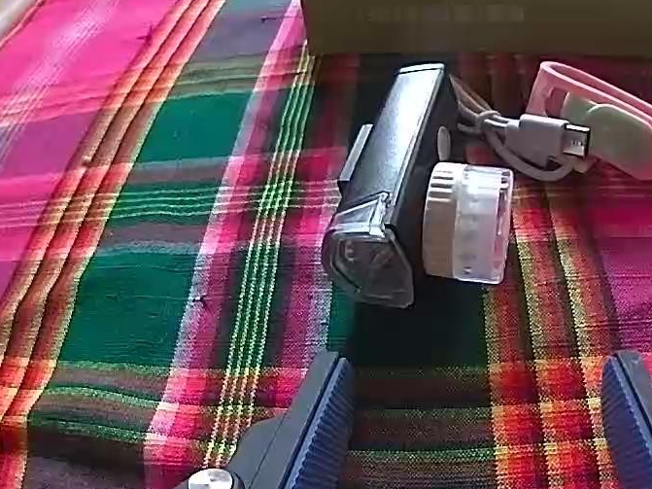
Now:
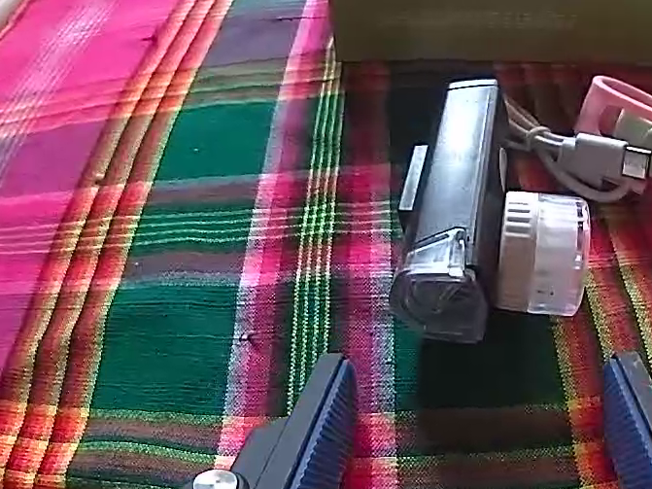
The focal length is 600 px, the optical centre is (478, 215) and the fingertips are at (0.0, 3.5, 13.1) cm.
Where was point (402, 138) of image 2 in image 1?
[359, 122]
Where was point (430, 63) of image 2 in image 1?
[403, 56]
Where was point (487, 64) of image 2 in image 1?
[453, 55]
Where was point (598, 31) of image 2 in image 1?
[574, 26]
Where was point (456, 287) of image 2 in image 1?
[382, 250]
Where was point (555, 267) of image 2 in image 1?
[477, 233]
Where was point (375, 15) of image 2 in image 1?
[347, 10]
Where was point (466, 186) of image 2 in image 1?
[398, 157]
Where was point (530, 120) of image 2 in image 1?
[481, 104]
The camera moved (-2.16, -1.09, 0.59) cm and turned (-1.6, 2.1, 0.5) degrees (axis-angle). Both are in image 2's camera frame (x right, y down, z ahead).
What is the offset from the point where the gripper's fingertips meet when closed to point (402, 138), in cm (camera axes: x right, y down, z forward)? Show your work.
In image 1: (359, 122)
Lens distortion: small
Corrected for the turn = (359, 122) rotated by (1.6, -2.1, -0.5) degrees = (334, 105)
Disparity in x = 334 - 402 = -68 px
Pixels from centre = 334 - 478 = -144 px
Depth = (focal length × move right - pixels from centre × move ahead) / disparity = (600 × (-2.16) - (-144) × 0.59) / (-68) = (-1296 - (-84.96)) / (-68) = -1211.04 / (-68) = 17.8 cm
Right of the camera = (x - centre x) × depth / focal length = (402 - 478) × 17.8 / 600 = -2.3 cm
Down from the camera = (y - centre y) × depth / focal length = (138 - 215) × 17.8 / 600 = -2.3 cm
From the fingertips = (right, down, depth) - fingertips = (-2.3, -2.3, 17.8) - (0.0, 3.5, 13.1) = (-2.3, -5.8, 4.7) cm
Is that point where the fingertips would close? no
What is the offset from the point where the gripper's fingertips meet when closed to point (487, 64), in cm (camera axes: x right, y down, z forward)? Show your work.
In image 1: (453, 55)
Lens distortion: small
Corrected for the turn = (453, 55) rotated by (1.6, -2.1, -0.5) degrees = (429, 37)
Disparity in x = 429 - 487 = -58 px
Pixels from centre = 429 - 478 = -49 px
Depth = (focal length × move right - pixels from centre × move ahead) / disparity = (600 × (-2.16) - (-49) × 0.59) / (-58) = (-1296 - (-28.91)) / (-58) = -1267.09 / (-58) = 21.8 cm
Right of the camera = (x - centre x) × depth / focal length = (487 - 478) × 21.8 / 600 = 0.3 cm
Down from the camera = (y - centre y) × depth / focal length = (64 - 215) × 21.8 / 600 = -5.5 cm
From the fingertips = (right, down, depth) - fingertips = (0.3, -5.5, 21.8) - (0.0, 3.5, 13.1) = (0.3, -9.0, 8.7) cm
Is that point where the fingertips would close? no
